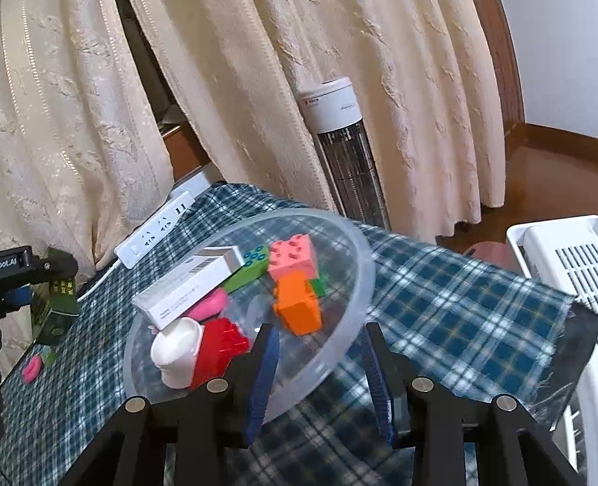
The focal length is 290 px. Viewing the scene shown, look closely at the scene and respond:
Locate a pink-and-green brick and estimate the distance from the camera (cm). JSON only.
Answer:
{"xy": [293, 255], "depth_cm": 20.3}

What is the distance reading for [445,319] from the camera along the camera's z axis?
0.497 ft

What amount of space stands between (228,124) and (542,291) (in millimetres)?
612

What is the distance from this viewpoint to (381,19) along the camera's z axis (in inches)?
21.92

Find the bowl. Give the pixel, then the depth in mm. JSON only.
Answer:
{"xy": [362, 264], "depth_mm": 181}

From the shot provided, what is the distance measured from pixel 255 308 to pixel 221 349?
0.07 m

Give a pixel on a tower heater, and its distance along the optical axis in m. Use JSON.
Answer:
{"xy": [344, 153], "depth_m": 0.597}

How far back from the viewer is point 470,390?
111mm

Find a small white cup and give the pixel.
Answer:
(177, 348)

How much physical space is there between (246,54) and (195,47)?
144 mm

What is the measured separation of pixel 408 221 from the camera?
911 millimetres

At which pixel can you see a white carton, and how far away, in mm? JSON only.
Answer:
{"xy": [190, 282], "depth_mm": 225}

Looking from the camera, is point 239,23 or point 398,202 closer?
point 239,23

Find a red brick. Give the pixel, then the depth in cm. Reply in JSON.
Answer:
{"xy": [223, 345], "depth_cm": 17.0}

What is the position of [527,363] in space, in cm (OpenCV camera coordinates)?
(11.9, 6.2, 10.4)

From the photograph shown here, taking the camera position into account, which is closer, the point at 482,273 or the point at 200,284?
the point at 482,273

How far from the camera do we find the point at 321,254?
260 millimetres

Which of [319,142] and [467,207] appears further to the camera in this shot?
[467,207]

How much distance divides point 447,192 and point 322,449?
114.4cm

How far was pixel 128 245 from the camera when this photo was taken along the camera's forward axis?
1.481 feet

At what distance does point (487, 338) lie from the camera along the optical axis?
0.13 meters

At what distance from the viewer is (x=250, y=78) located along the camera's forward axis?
46.1 cm

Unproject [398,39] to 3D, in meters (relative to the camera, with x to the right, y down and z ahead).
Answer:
(0.292, -0.642, 0.684)
